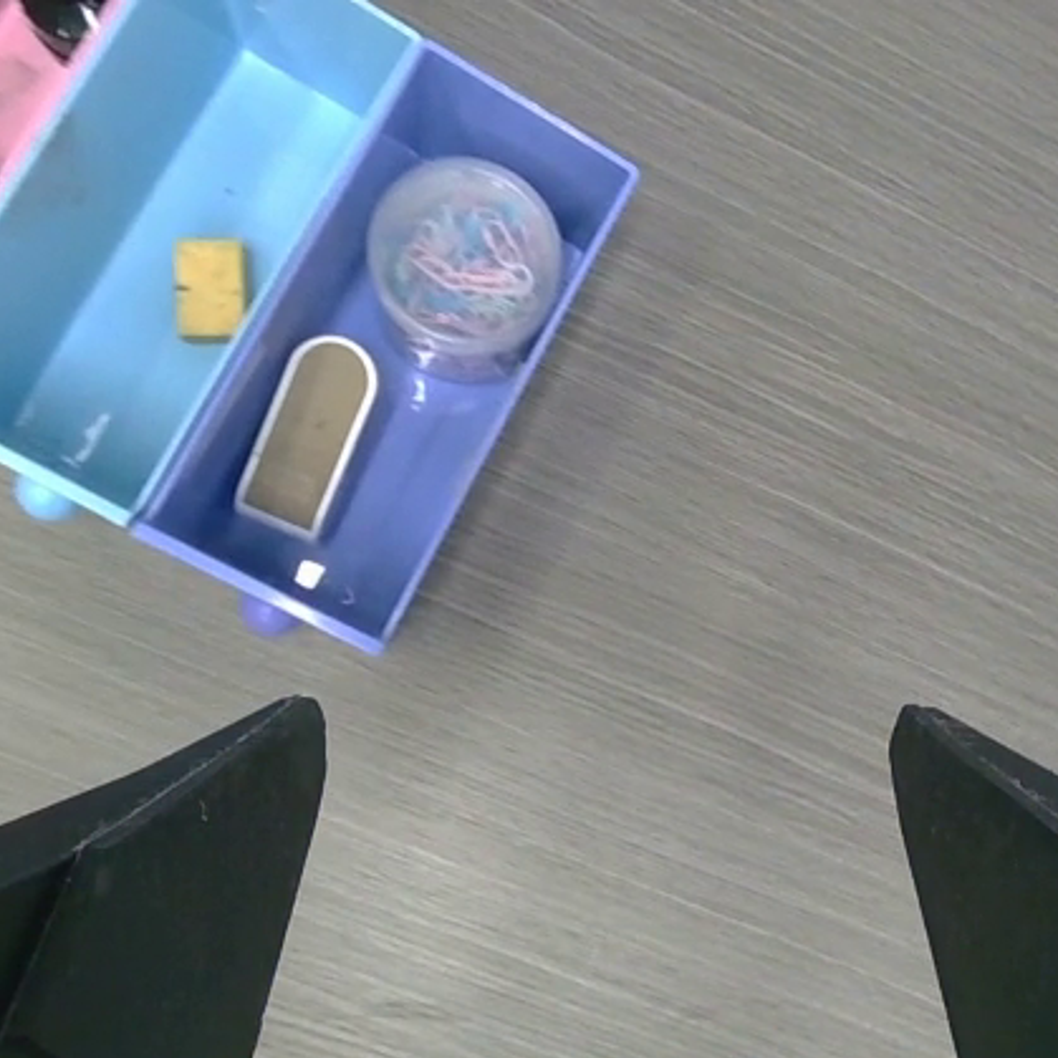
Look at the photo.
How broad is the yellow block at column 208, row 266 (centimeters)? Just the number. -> 2.2
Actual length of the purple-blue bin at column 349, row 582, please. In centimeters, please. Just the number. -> 17.7
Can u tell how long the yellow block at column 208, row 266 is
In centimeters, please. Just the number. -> 3.3
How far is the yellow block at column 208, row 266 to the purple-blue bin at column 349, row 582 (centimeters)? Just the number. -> 11.5
